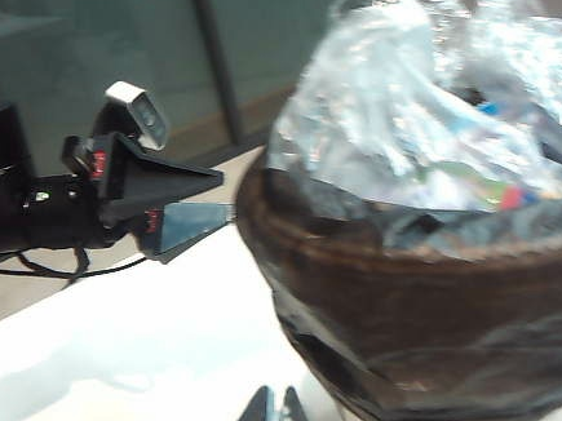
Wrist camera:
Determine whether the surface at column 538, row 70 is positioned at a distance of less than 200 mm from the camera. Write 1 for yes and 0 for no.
0

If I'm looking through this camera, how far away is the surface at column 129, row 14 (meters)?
About 2.886 m.

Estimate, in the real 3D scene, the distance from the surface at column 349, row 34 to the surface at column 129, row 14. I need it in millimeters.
About 2846 mm.

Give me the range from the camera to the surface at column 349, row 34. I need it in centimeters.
About 28.7 cm.

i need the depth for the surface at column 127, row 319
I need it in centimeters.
About 73.1 cm.

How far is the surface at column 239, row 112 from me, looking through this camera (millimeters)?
About 3283 mm.

